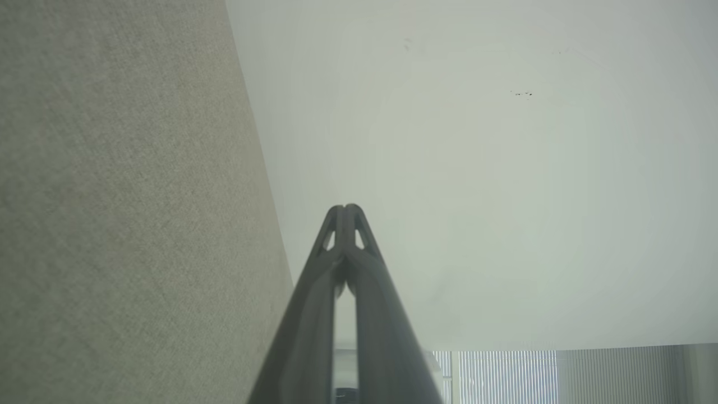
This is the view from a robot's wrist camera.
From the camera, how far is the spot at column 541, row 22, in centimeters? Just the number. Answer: 47.7
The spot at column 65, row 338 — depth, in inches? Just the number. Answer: 4.9
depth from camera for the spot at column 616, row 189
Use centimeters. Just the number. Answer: 64.7
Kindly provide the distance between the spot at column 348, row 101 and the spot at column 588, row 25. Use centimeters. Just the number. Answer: 46.3
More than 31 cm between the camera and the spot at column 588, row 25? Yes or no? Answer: Yes
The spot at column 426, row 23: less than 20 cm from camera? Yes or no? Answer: No
